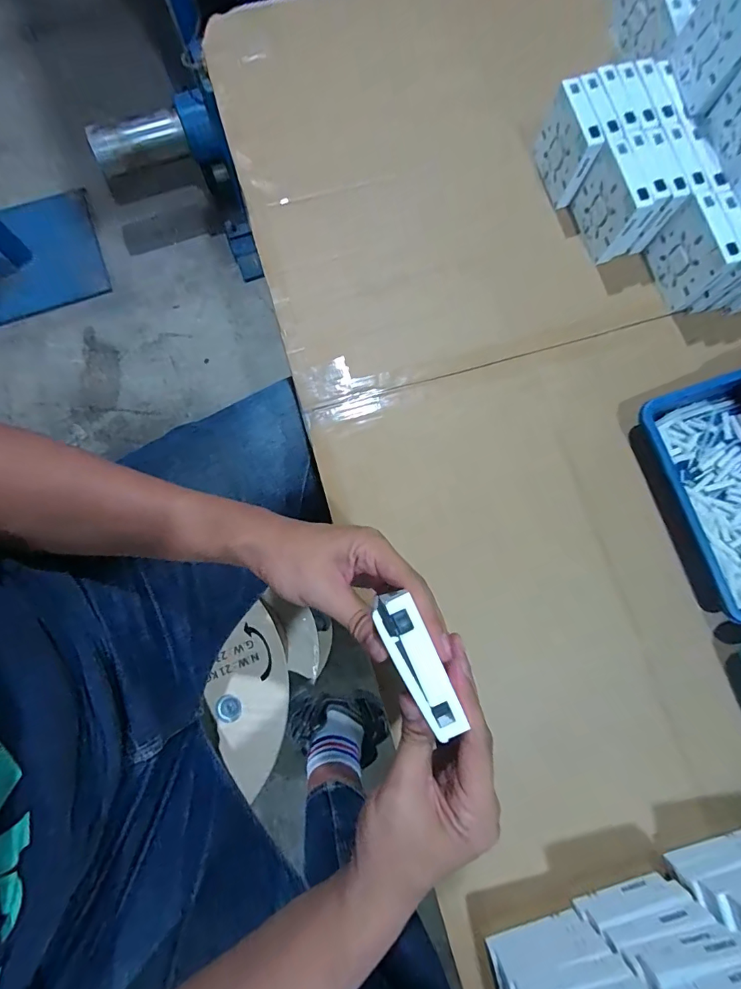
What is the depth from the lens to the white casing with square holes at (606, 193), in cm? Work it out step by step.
Edge pixels: (639, 156), (587, 252)
Actual span parallel to the image plane ~ 12.2 cm
Span in pixels = sqrt((639 - 587)**2 + (252 - 156)**2) = 109 px
Focal length ~ 450 px
Depth = focal length * actual span / span in pixels = 450 * 12.2 / 109 = 50.4 cm
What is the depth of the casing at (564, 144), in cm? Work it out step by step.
Edge pixels: (578, 78), (556, 210)
Actual span parallel to the image plane ~ 15.4 cm
Span in pixels = sqrt((578 - 556)**2 + (210 - 78)**2) = 134 px
Depth = focal length * actual span / span in pixels = 450 * 15.4 / 134 = 51.7 cm
